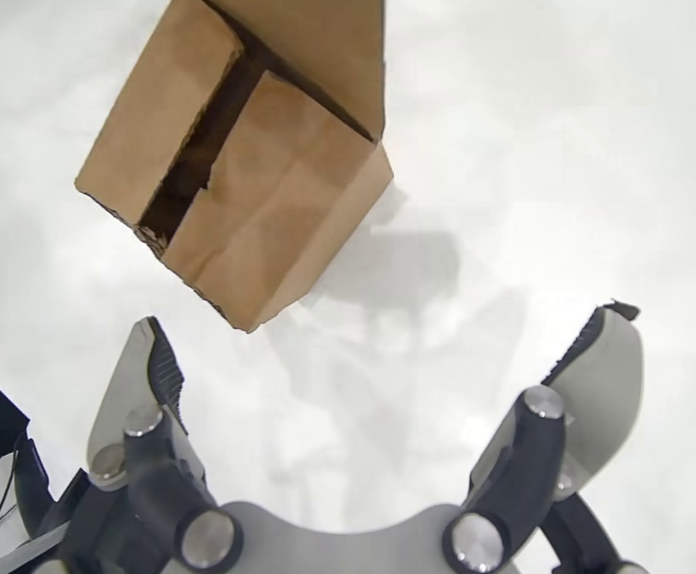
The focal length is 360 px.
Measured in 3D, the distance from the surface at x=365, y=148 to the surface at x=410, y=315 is 4 inches.
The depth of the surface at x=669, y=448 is 7 inches.
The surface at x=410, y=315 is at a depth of 8 inches.
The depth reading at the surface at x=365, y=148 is 4 inches.
